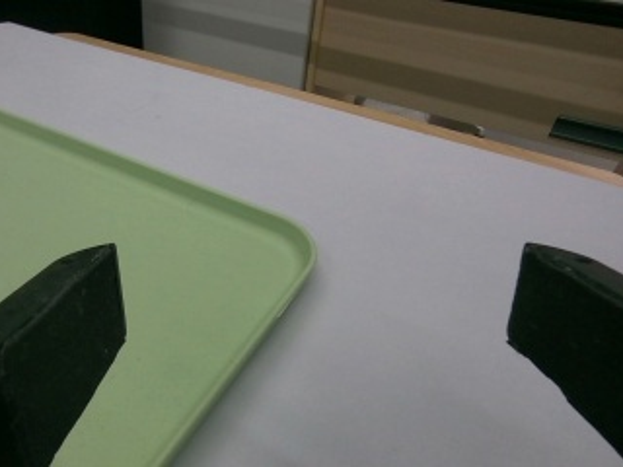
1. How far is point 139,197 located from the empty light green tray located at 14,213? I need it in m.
0.067 m
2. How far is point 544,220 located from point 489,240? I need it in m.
0.058 m
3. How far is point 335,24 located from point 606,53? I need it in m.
0.736 m
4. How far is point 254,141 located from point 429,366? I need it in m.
0.232 m
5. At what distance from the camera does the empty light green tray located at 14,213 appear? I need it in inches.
8.7 in
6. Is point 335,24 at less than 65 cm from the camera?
No
